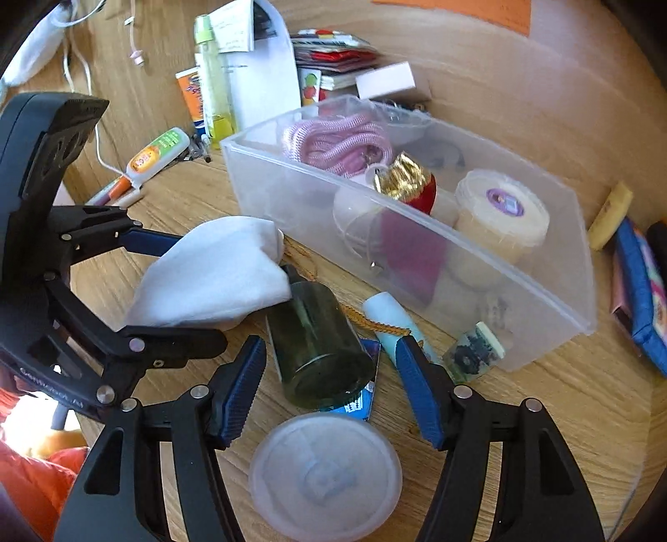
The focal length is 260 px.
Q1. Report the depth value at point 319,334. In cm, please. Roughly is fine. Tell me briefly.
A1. From the lens, point 319,334 is about 10 centimeters away.

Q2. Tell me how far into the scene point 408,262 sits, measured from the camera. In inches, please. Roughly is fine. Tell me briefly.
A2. Looking through the camera, point 408,262 is about 5 inches away.

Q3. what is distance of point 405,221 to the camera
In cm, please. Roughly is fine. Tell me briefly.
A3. The z-distance from the camera to point 405,221 is 11 centimeters.

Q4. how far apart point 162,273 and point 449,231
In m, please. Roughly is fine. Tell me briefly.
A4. The estimated distance from point 449,231 to point 162,273 is 0.15 meters.

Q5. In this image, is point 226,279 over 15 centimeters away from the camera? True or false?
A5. false

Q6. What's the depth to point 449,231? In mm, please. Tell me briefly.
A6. The z-distance from the camera to point 449,231 is 102 millimeters.

